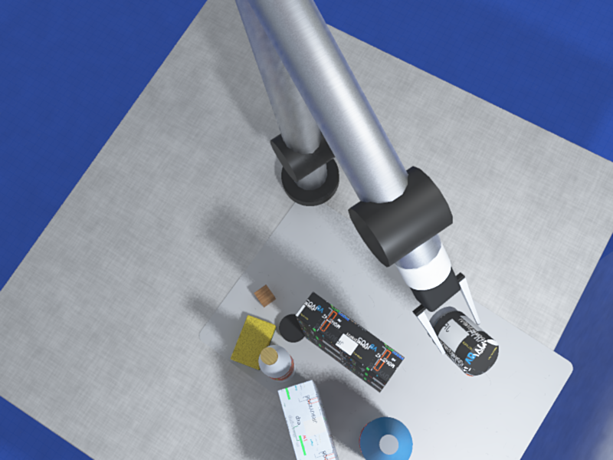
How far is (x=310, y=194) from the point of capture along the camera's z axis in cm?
149.7

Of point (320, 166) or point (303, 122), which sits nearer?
point (303, 122)

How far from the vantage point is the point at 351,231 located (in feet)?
4.93

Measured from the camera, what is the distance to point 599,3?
7.797 ft

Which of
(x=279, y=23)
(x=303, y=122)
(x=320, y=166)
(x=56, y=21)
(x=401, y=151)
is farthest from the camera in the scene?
(x=56, y=21)

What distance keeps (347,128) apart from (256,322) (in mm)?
657

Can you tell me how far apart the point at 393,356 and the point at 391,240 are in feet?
0.99

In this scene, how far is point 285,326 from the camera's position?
4.694 feet

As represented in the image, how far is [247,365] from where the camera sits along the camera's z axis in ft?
4.64

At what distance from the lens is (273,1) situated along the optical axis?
33.85 inches

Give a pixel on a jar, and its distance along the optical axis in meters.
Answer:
(464, 341), 1.099 meters

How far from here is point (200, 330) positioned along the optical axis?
146.5 centimetres

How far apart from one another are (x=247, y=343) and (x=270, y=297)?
10.8 centimetres

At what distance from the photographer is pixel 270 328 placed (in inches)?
56.31

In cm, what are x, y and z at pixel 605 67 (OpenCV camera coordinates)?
(100.7, -54.5, 230.6)

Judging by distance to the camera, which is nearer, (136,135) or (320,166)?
(320,166)

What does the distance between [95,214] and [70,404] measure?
41.9cm

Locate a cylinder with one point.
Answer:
[290, 329]

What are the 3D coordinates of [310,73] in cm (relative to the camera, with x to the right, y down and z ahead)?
(0.5, -20.0, 87.6)
